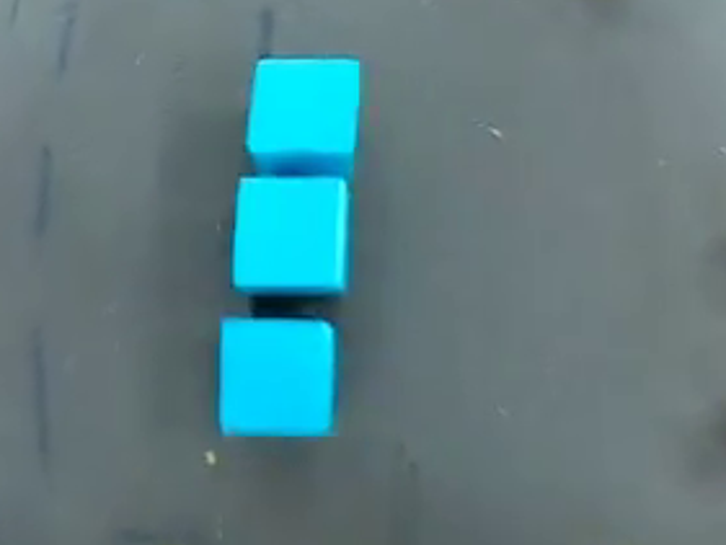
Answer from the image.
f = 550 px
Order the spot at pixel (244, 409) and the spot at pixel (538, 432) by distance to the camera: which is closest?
spot at pixel (244, 409)
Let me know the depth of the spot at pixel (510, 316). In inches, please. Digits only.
6.9
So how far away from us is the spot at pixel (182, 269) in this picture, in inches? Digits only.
6.9
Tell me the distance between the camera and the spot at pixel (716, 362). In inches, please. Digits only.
6.9
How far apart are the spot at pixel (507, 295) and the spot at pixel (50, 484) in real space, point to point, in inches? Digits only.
6.9
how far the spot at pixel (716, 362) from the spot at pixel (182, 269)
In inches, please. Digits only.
7.8
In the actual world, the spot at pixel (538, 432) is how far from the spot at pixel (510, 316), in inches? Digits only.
1.6
